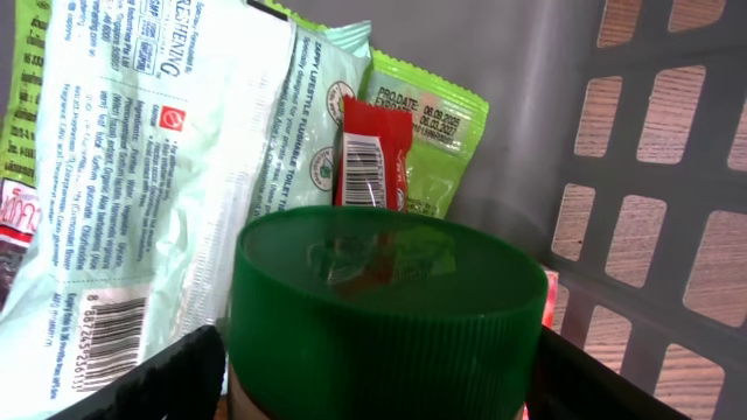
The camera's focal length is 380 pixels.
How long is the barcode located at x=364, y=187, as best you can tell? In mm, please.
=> 21 mm
